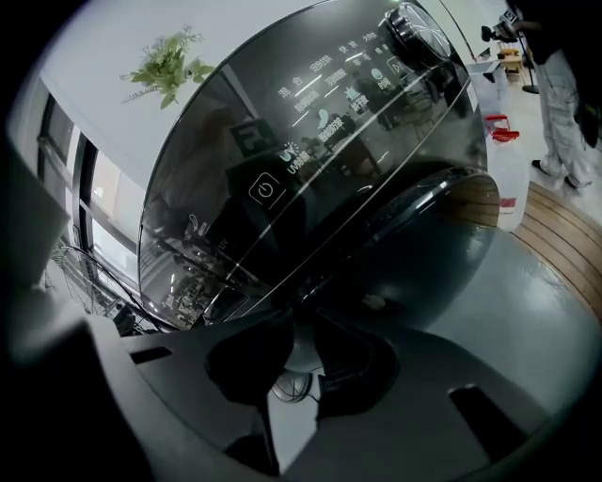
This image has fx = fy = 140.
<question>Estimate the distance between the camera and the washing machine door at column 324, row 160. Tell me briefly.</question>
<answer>Looks like 3.2 inches.</answer>
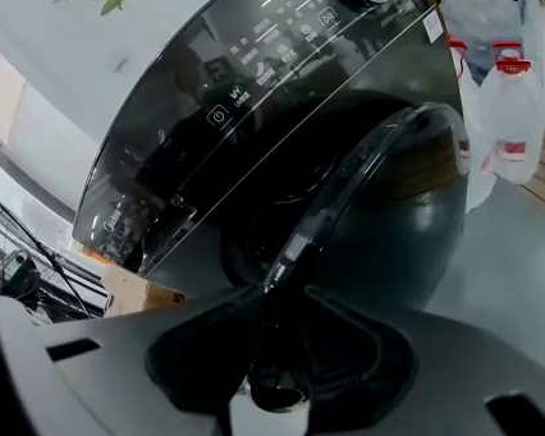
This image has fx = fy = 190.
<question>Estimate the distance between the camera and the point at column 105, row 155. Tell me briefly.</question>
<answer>Looks like 6.1 inches.</answer>
